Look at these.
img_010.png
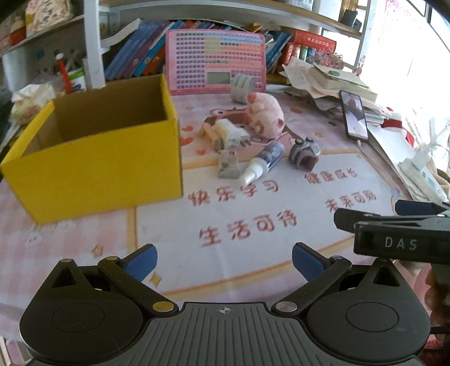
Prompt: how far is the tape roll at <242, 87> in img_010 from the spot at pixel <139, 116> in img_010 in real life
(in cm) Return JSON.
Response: {"value_cm": 27.7}

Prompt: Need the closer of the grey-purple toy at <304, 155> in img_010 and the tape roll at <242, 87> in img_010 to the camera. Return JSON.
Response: {"value": "grey-purple toy"}

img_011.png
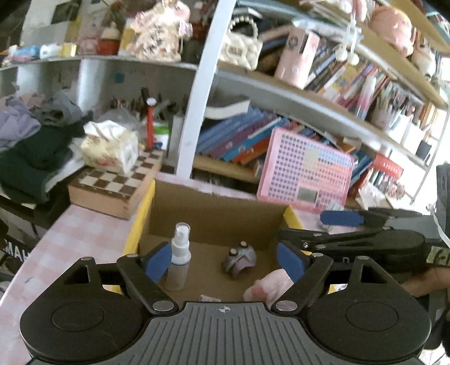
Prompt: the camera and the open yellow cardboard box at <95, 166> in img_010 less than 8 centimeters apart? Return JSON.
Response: {"value": false}

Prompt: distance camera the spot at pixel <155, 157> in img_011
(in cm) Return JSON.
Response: {"value_cm": 54.2}

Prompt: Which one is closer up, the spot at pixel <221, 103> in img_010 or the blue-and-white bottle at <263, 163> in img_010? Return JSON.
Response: {"value": "blue-and-white bottle at <263, 163> in img_010"}

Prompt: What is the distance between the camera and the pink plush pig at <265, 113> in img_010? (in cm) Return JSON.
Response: {"value_cm": 38.4}

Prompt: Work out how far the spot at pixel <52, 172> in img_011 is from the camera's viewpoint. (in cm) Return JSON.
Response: {"value_cm": 32.9}

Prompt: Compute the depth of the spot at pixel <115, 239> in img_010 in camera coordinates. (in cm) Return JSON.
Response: {"value_cm": 23.1}

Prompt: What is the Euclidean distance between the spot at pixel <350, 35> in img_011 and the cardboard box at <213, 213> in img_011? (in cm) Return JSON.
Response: {"value_cm": 56.0}

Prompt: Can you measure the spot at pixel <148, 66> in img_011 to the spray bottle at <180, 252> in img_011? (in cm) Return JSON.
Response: {"value_cm": 76.4}

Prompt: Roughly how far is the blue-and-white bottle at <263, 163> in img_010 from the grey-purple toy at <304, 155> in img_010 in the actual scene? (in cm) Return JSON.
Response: {"value_cm": 8.4}

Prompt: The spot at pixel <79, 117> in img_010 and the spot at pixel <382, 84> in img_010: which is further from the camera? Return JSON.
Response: {"value": "spot at pixel <382, 84> in img_010"}

